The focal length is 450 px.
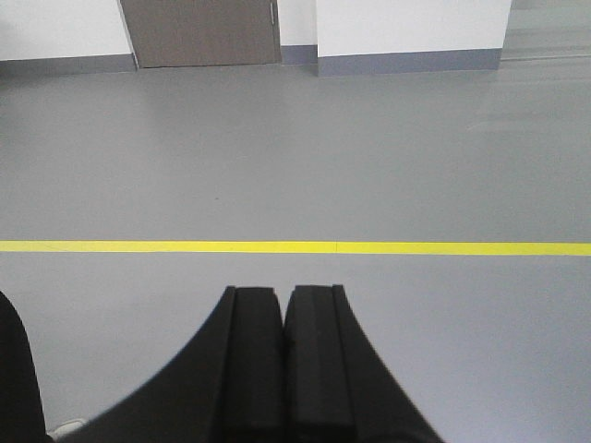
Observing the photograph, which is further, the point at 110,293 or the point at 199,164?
the point at 199,164

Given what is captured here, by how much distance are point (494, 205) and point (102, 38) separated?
8.253 feet

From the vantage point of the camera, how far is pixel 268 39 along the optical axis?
9.011ft

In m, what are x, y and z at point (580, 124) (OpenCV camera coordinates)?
(1.221, -0.313, 1.896)

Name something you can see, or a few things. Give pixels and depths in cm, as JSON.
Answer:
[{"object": "brown door", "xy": [199, 31], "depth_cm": 278.6}]

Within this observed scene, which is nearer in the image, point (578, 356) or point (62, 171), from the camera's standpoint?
point (578, 356)

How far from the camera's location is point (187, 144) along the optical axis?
2.076 metres

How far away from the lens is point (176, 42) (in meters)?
2.847

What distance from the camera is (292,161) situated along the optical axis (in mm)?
1872

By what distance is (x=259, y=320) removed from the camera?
0.384ft

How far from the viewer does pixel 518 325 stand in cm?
112.2

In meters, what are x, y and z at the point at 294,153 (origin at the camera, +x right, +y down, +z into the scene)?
(0.040, -0.195, 1.914)

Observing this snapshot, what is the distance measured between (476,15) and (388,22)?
0.438m

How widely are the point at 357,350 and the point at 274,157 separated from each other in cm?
181.5

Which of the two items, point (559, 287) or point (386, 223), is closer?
point (559, 287)

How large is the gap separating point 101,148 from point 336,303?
2.184m

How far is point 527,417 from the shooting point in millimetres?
939

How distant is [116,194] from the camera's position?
178.6cm
